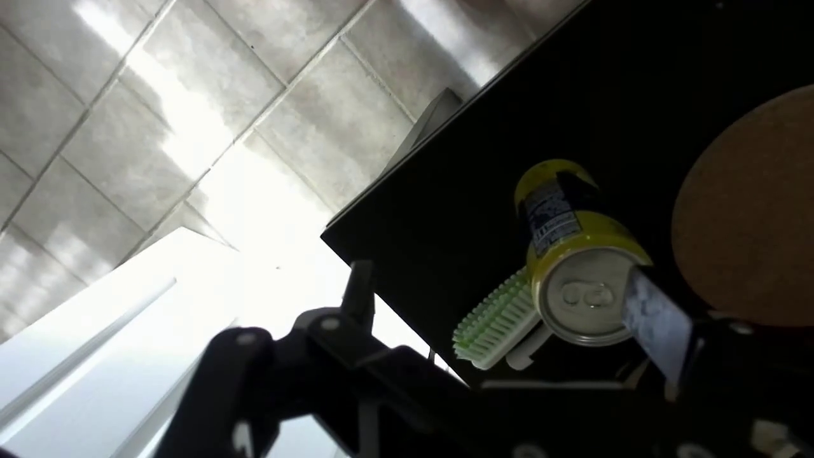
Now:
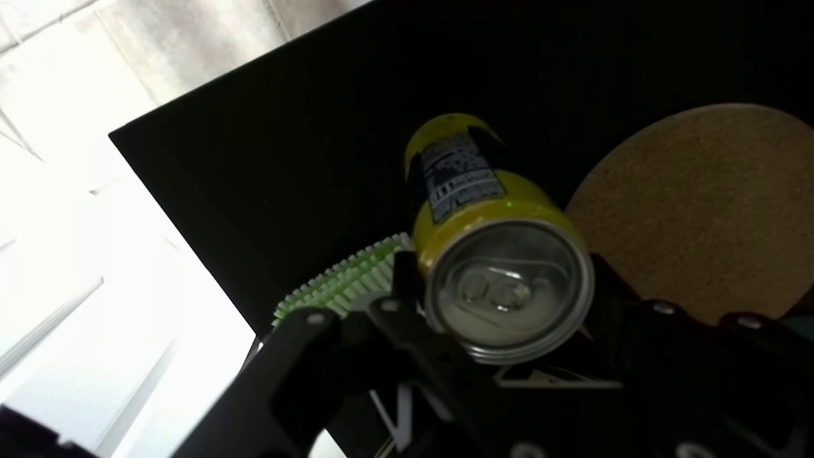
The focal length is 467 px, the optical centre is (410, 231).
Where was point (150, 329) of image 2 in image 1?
hidden
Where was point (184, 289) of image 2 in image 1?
hidden
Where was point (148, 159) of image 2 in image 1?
[347, 246]
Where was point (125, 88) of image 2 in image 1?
[286, 181]
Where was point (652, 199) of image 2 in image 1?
[754, 184]
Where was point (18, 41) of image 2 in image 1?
[209, 167]
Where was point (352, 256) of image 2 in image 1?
[501, 284]
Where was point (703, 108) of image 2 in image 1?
[779, 98]
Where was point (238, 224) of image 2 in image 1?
[413, 278]
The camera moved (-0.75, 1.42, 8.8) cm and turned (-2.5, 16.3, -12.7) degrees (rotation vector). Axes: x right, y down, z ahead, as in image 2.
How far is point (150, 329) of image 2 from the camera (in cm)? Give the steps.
Match in image 1: hidden, so can't triangulate
Depth by eye ≈ 89.8 cm
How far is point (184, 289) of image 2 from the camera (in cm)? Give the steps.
Match in image 1: hidden, so can't triangulate
Depth by eye ≈ 103.9 cm
